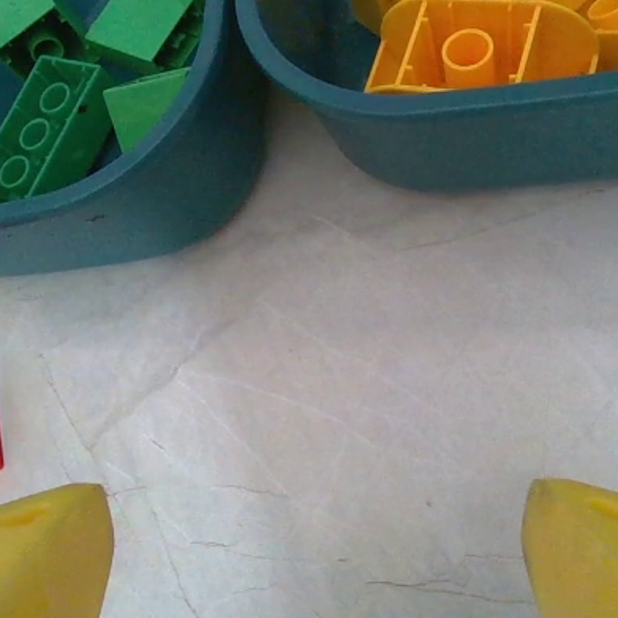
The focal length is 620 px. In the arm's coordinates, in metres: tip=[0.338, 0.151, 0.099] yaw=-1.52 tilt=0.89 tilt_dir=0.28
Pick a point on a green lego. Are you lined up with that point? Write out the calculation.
Green lego: pixel (48, 143)
Where the gripper would land, going straight down: (402, 525)
Gap right in the picture ≈ -0.115 m
Gap up in the picture ≈ 0.131 m
Picture right, in the arm's axes = (cos(yaw), sin(yaw)) = (cos(-1.52), sin(-1.52)) = (0.051, -0.999)
Picture up, in the arm's axes = (-sin(yaw), cos(yaw)) = (0.999, 0.051)
Move = gap right × picture right + gap up × picture up = -0.115 × (0.051, -0.999) + 0.131 × (0.999, 0.051) = (0.125, 0.122) m
Goal = tip + move = (0.338, 0.151) + (0.125, 0.122) = (0.463, 0.273) m
Length of the move = √(0.125² + 0.122²) = 0.175 m
Lined up (within 0.02 m)? 0.175 ≥ 0.02, so no
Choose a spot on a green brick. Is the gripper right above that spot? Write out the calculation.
Green brick: pixel (146, 29)
Where the gripper would land, going straight down: (402, 525)
Gap right in the picture ≈ -0.082 m
Gap up in the picture ≈ 0.179 m
Picture right, in the arm's axes = (cos(yaw), sin(yaw)) = (cos(-1.52), sin(-1.52)) = (0.051, -0.999)
Picture up, in the arm's axes = (-sin(yaw), cos(yaw)) = (0.999, 0.051)
Move = gap right × picture right + gap up × picture up = -0.082 × (0.051, -0.999) + 0.179 × (0.999, 0.051) = (0.175, 0.091) m
Goal = tip + move = (0.338, 0.151) + (0.175, 0.091) = (0.513, 0.242) m
Length of the move = √(0.175² + 0.091²) = 0.197 m
Lined up (within 0.02 m)? 0.197 ≥ 0.02, so no
